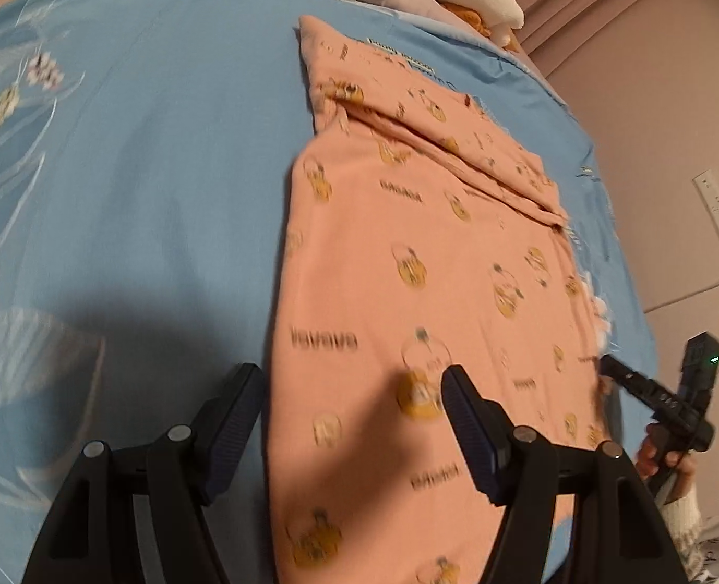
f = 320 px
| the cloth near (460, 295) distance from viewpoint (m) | 0.17 |
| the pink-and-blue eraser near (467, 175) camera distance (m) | Pink-and-blue eraser not visible |
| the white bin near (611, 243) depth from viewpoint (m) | Not in the image |
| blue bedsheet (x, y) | (137, 167) |
